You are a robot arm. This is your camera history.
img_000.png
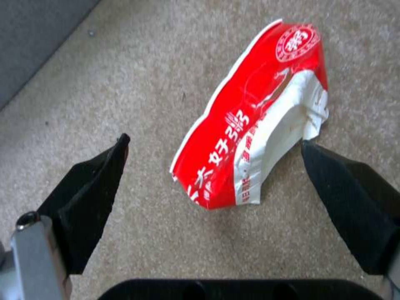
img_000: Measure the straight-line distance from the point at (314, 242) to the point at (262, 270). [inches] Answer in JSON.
{"value_in": 1.9}
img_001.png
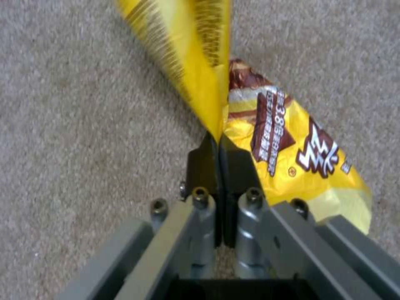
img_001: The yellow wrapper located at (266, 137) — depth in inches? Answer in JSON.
{"value_in": 5.0}
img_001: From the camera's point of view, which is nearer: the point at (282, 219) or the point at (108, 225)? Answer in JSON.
{"value": "point at (282, 219)"}
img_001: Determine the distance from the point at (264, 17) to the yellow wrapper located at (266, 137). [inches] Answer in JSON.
{"value_in": 2.7}
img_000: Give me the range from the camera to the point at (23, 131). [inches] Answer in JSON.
{"value_in": 11.8}
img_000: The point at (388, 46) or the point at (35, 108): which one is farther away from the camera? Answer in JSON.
{"value": "point at (35, 108)"}
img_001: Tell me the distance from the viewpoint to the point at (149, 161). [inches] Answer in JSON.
{"value_in": 5.3}
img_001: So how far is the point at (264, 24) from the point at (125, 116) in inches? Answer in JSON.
{"value_in": 4.3}
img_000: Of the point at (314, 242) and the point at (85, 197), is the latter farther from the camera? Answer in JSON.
{"value": false}
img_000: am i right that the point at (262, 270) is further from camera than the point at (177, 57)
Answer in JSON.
{"value": false}
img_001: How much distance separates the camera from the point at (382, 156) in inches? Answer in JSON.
{"value_in": 5.4}
